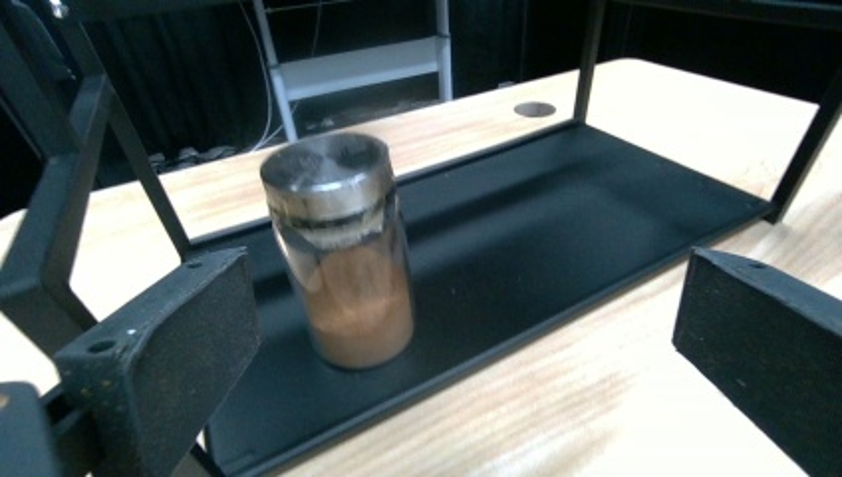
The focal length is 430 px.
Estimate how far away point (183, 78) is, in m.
1.620
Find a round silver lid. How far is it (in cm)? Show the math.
Position in the image: (328, 177)
Opposite edges: (266, 191), (390, 163)
Span in pixels = √((390 − 266)² + (191 − 163)²) = 127 px
Actual span ≈ 4.7 cm
Distance from the camera = focal length × actual span / span in pixels = 430 × 4.7 / 127 = 15.9 cm
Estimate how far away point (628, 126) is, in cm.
40.3
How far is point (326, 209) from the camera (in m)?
0.155
